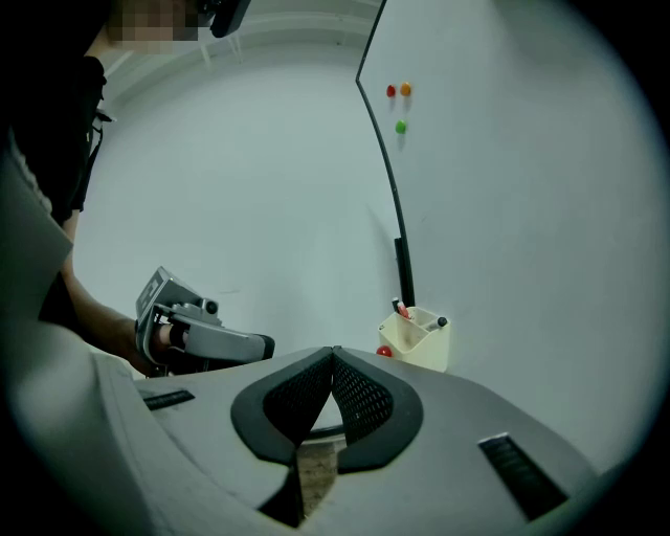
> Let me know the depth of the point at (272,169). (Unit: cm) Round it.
~72 centimetres
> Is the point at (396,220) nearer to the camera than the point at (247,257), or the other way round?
the point at (247,257)
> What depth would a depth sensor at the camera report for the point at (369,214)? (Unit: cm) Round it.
~80 centimetres
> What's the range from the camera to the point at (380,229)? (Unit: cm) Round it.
~81 centimetres
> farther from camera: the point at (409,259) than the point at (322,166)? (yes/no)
no
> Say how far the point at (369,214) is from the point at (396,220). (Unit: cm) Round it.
~16 centimetres
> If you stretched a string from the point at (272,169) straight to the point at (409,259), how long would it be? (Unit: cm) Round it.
~80 centimetres
